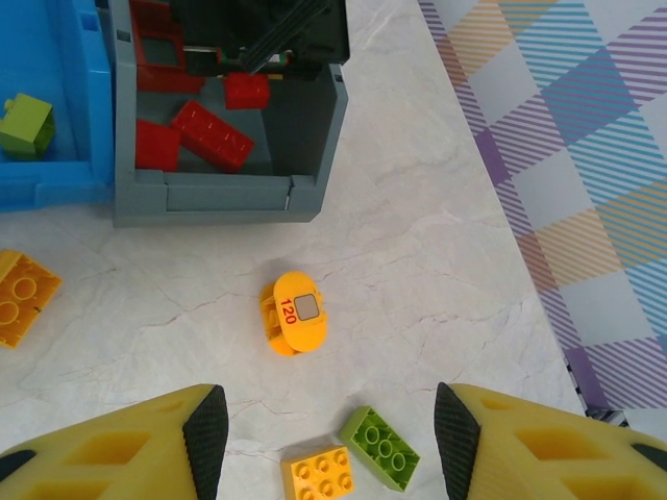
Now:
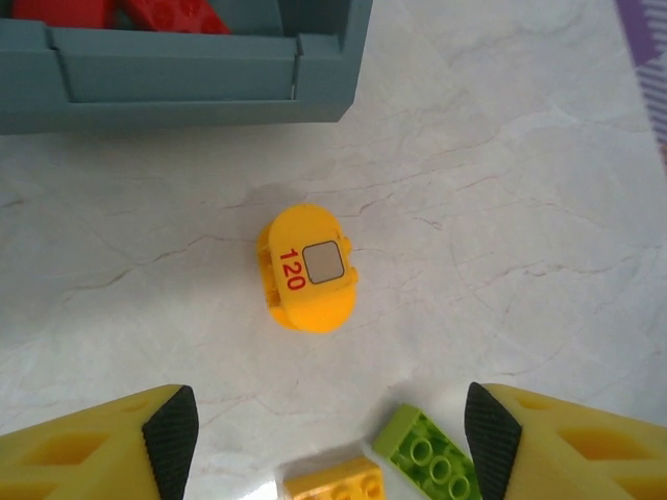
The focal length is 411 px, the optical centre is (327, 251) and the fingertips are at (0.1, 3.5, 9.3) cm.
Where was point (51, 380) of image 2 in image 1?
[131, 386]
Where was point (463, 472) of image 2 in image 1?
[400, 450]
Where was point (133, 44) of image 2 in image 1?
[204, 180]
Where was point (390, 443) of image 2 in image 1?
[351, 430]
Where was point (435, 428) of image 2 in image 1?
[381, 420]
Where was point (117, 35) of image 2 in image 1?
[196, 176]
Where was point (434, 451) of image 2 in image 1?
[380, 436]
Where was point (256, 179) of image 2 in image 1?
[258, 257]
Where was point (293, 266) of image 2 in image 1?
[289, 309]
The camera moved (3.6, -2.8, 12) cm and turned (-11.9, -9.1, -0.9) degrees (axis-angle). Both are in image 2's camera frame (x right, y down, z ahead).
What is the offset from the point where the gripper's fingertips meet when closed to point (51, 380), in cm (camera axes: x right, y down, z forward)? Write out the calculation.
Same point in image 1: (131, 386)
Lens distortion: small
With the camera's turn undone = (131, 386) rotated by (11.9, 9.1, 0.9) degrees = (211, 289)
Shift in x = 211 − 51 = 160 px
Pixels from centre = 211 − 327 = -116 px
Depth = (focal length × move right − pixels from centre × move ahead) ÷ shift = (411 × 3.6 − (-116) × 12) ÷ 160 = (1479.6 − (-1392)) ÷ 160 = 2871.6 ÷ 160 = 17.9 cm
Right of the camera ≈ -12.2 cm
Down from the camera ≈ 5.7 cm
Offset = (right, down, depth) − fingertips = (-12.2, 5.7, 17.9) − (0.1, 3.5, 9.3) = (-12.3, 2.2, 8.6) cm
If I closed now, would that point be between the fingertips? no
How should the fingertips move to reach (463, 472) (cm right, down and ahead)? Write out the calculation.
Same point in image 1: (400, 450)
Lens distortion: small
With the camera's turn undone = (400, 450) rotated by (11.9, 9.1, 0.9) degrees = (459, 360)
Shift in y = 360 − 472 = -112 px
Pixels from centre = 360 − 251 = 109 px
Depth = (focal length × move down − pixels from centre × move ahead) ÷ shift = (411 × (-2.8) − 109 × 12) ÷ (-112) = (-1150.8 − 1308) ÷ (-112) = -2458.8 ÷ (-112) = 22.0 cm
Right of the camera ≈ 7.4 cm
Down from the camera ≈ 12.0 cm
Offset = (right, down, depth) − fingertips = (7.4, 12.0, 22.0) − (0.1, 3.5, 9.3) = (7.3, 8.5, 12.7) cm
If I closed now, would that point be between the fingertips? no
